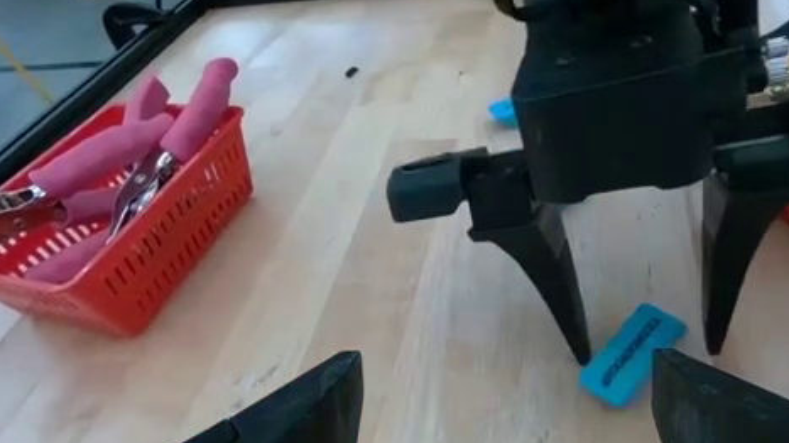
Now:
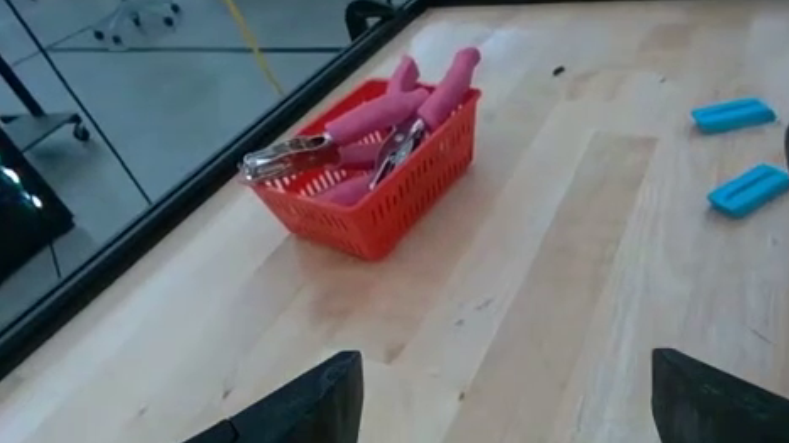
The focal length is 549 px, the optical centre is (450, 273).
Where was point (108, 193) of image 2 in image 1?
out of view
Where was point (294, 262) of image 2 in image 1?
[30, 351]
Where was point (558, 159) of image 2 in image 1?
[352, 176]
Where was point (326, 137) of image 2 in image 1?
[35, 191]
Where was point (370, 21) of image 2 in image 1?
[136, 28]
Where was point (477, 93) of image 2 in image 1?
[239, 111]
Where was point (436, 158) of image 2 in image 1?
[194, 196]
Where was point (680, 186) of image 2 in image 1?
hidden
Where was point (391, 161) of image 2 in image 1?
[132, 209]
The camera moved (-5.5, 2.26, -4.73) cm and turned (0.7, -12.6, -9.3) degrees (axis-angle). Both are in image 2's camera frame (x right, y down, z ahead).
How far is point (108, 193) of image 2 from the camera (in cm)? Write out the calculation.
In image 1: out of view, so can't triangulate
Depth ≈ 237.4 cm
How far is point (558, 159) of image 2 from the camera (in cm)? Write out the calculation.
In image 1: (352, 176)
Lens distortion: small
Without the rotation = (352, 176) rotated by (-0.7, 12.6, 9.3) degrees = (489, 179)
Parallax in x = 489 - 558 = -69 px
Pixels from centre = 489 - 450 = 39 px
Depth = (focal length * move right - pixels from centre * move ahead) / parallax = (549 * (-5.5) - 39 * (-4.73)) / (-69) = (-3019.5 - (-184.47)) / (-69) = -2835.03 / (-69) = 41.1 cm
